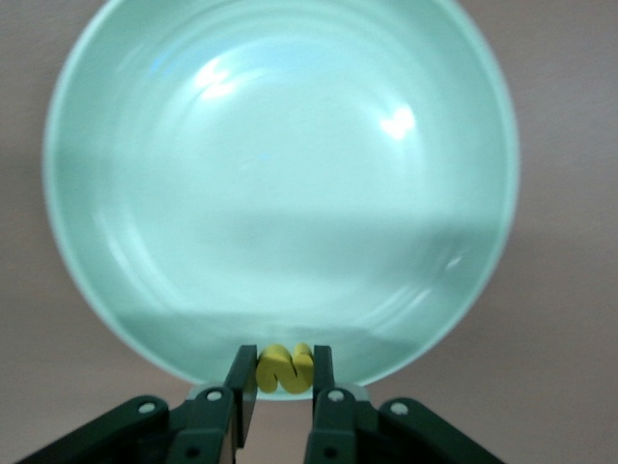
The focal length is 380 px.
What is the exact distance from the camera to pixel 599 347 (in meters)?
0.219

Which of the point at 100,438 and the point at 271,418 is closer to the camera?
the point at 100,438

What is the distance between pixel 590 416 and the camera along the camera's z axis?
0.229 m

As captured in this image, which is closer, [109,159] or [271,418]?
[109,159]

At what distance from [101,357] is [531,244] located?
23.8 cm

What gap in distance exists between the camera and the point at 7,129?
167 mm

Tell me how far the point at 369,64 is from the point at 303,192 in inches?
2.57

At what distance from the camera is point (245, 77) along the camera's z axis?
16.5cm

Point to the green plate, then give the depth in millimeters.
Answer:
(280, 184), 178 millimeters

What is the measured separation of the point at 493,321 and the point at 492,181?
8.6cm

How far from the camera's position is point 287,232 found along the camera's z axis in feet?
0.602

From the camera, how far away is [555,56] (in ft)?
0.589

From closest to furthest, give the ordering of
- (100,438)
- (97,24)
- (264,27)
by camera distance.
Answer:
(100,438) < (97,24) < (264,27)

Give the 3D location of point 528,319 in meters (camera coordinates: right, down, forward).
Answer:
(0.124, 0.049, 0.211)

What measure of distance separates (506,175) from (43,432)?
10.73 inches

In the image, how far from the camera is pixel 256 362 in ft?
0.504

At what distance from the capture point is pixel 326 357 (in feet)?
0.485

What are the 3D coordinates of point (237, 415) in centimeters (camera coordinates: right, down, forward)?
(-2.4, 6.0, 12.2)
